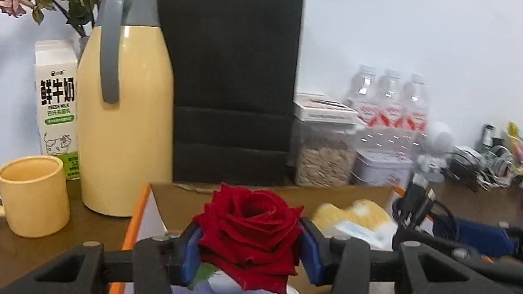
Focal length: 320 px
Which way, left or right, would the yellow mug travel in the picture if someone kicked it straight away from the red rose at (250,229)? left
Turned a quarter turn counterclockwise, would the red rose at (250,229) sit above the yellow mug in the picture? yes
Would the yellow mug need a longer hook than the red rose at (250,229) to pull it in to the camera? yes
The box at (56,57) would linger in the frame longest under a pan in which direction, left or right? left
